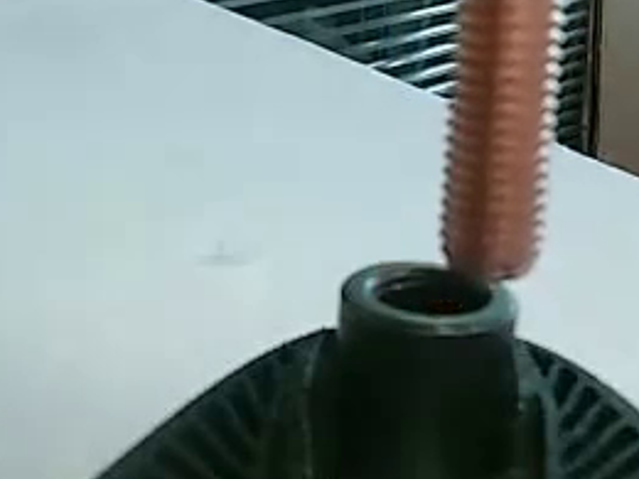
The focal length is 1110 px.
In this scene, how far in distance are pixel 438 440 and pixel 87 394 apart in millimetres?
274

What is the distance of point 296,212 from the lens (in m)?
0.500

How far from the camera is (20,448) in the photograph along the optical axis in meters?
0.351

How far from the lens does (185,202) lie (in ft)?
1.652

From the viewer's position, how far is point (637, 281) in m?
0.466

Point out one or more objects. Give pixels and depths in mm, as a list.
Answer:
- sleeve (416, 453): 120 mm

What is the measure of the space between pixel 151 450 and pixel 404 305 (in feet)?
0.108

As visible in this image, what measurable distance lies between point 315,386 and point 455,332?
0.018 metres

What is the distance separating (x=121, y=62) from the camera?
65.1 centimetres

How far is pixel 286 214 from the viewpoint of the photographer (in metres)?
0.497

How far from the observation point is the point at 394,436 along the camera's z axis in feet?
0.393

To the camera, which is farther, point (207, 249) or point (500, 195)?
point (207, 249)

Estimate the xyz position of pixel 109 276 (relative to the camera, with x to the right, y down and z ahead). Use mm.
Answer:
(-80, 14, 443)

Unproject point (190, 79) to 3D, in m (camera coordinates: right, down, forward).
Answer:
(-0.072, -0.090, 0.635)

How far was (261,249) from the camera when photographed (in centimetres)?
46.8

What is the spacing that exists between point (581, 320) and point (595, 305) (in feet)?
0.047
